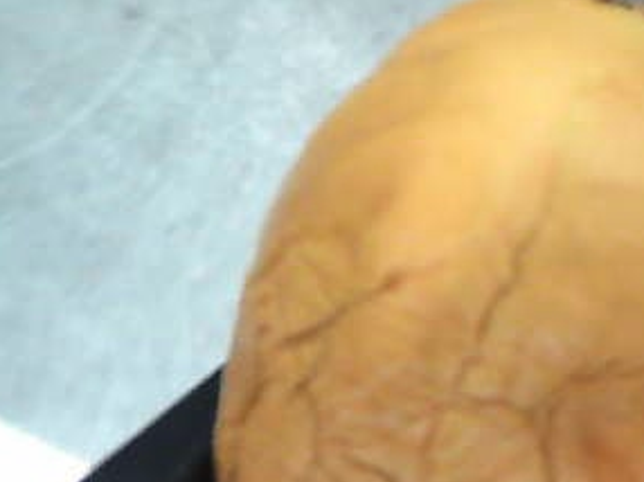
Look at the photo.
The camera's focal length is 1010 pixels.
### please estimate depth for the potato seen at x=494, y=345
86 mm.

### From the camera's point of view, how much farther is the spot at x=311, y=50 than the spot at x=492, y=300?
103 mm.

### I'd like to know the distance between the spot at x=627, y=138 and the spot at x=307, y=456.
39 mm.

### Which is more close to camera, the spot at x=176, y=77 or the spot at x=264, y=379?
The spot at x=264, y=379.

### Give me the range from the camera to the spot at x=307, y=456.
90 mm.

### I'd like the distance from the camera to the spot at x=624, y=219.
84 mm.

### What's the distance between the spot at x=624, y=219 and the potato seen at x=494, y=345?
15 mm.

